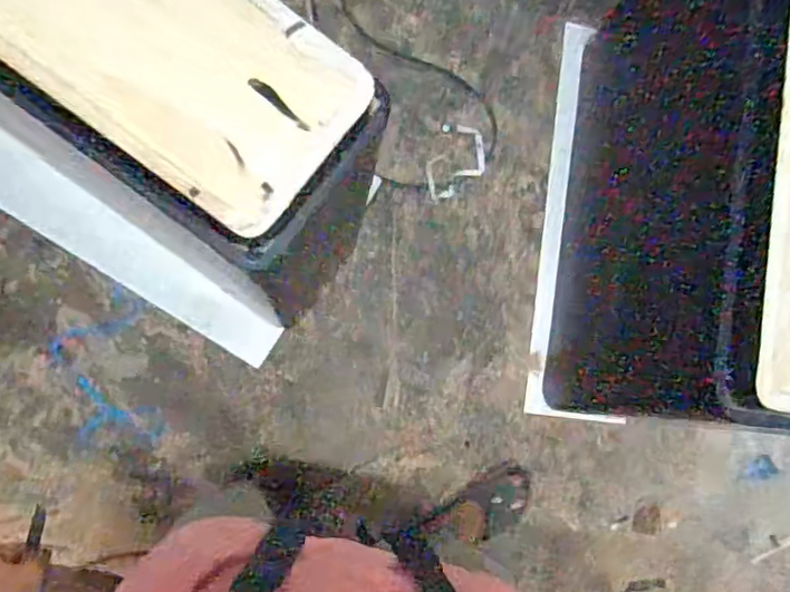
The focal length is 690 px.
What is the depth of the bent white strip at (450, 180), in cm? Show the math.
Opposite edges: (448, 122), (448, 200)
True span: about 15.9 cm
Span in the image = 200 - 122 = 78 px
Distance = focal length * true span / span in the image = 690 * 15.9 / 78 = 140.7 cm
